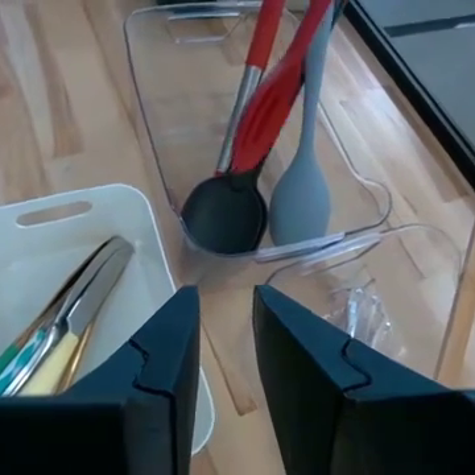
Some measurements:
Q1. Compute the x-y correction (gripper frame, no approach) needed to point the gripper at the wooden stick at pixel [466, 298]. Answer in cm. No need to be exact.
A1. Right: 19 cm and down: 10 cm

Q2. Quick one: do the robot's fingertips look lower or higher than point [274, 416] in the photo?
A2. Higher

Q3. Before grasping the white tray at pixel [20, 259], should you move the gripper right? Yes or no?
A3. No

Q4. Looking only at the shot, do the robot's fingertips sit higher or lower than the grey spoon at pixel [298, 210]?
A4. Lower

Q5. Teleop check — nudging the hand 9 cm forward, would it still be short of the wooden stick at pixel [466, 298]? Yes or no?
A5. Yes

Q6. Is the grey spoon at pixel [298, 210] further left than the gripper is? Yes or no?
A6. No

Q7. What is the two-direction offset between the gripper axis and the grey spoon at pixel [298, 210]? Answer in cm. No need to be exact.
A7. Right: 8 cm and down: 6 cm

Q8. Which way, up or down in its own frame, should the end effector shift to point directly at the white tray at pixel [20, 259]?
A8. Down

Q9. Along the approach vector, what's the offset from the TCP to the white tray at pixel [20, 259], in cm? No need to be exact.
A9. 23 cm

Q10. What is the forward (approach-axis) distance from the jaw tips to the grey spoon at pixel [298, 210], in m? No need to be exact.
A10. 0.28 m

